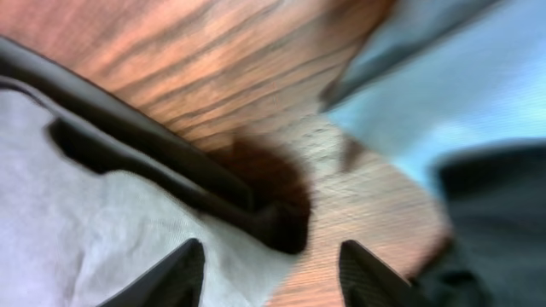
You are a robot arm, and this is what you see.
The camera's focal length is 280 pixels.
Tell me the distance from the viewpoint to the point at (x=172, y=154).
Answer:
11.5 centimeters.
Along the viewing direction, how far away is the point at (x=502, y=266)?
Answer:
9.9 centimeters.
camera to the point at (x=429, y=95) distance pls
Answer:
7.5 centimeters.
Distance from the point at (x=545, y=95) to the point at (x=172, y=154)?
Answer:
11.9 centimeters.
Is the separation between the point at (x=282, y=229) and the camera under 6 centimeters?
Answer:
No.
